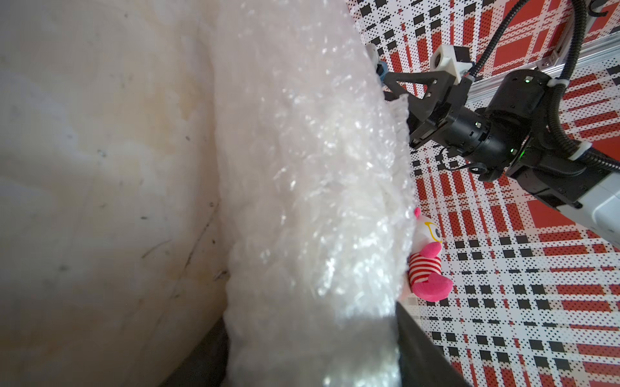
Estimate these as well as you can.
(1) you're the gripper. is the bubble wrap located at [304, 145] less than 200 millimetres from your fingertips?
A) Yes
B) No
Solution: A) Yes
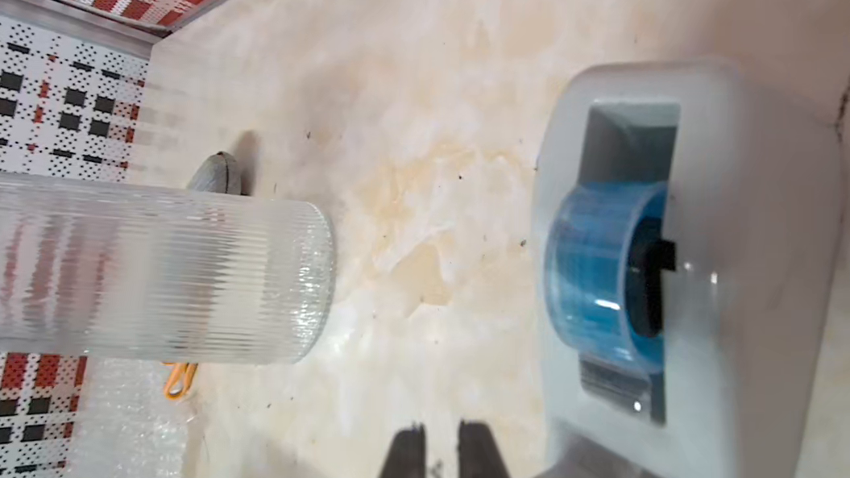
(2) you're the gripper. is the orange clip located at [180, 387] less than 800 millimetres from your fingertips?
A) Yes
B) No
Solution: A) Yes
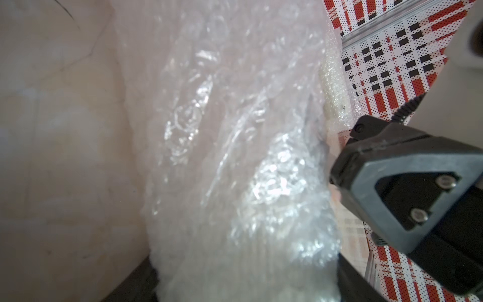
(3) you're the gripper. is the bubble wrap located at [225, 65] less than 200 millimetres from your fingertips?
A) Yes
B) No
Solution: A) Yes
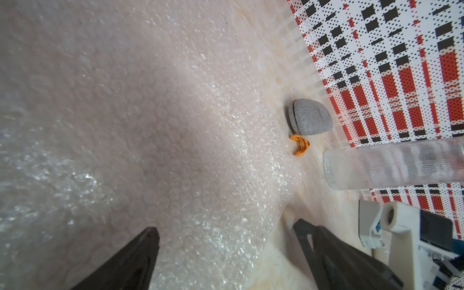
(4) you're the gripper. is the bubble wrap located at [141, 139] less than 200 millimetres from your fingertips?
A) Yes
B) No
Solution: A) Yes
